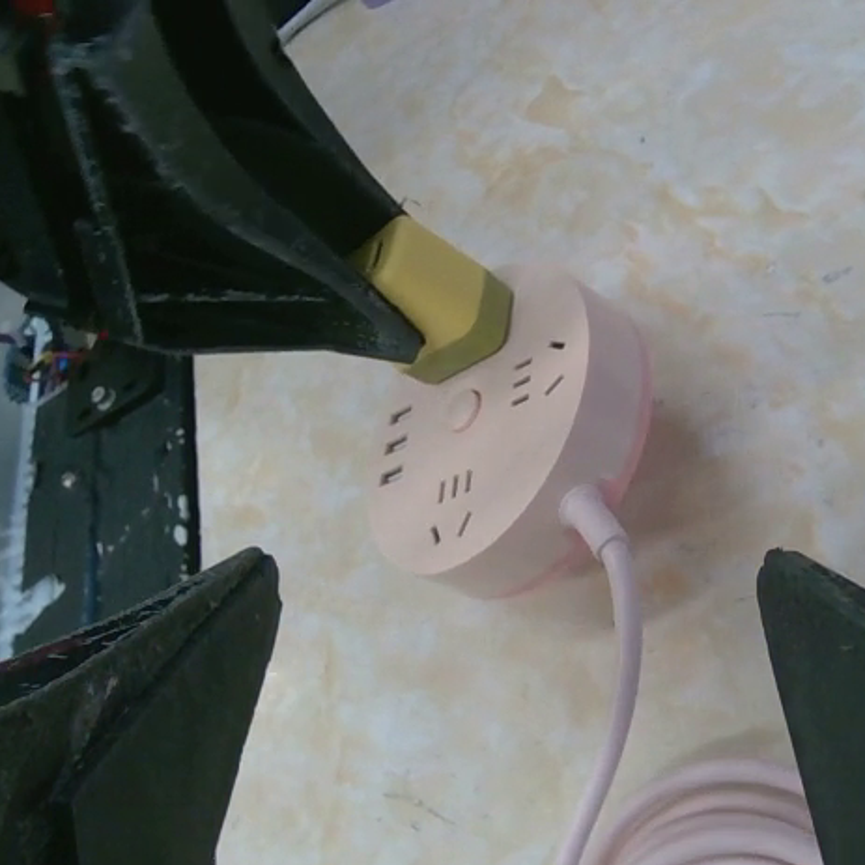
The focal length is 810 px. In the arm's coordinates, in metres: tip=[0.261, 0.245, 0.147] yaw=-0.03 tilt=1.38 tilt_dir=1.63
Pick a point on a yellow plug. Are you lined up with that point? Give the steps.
Yellow plug: at (432, 281)
Spot straight below the gripper: (705, 700)
Error right in the picture ~ -0.044 m
Error up in the picture ~ 0.104 m
Picture right, in the arm's axes = (cos(yaw), sin(yaw)) = (cos(-0.03), sin(-0.03)) = (1.000, -0.030)
Picture up, in the arm's axes = (-sin(yaw), cos(yaw)) = (0.030, 1.000)
Move = error right * picture right + error up * picture up = -0.044 * (1.000, -0.030) + 0.104 * (0.030, 1.000) = (-0.041, 0.105) m
New position = tip + move = (0.261, 0.245) + (-0.041, 0.105) = (0.220, 0.350) m
Distance to move = sqrt((-0.041)**2 + 0.105**2) = 0.113 m
Lined up (within 0.02 m)? 0.113 >= 0.02, so no
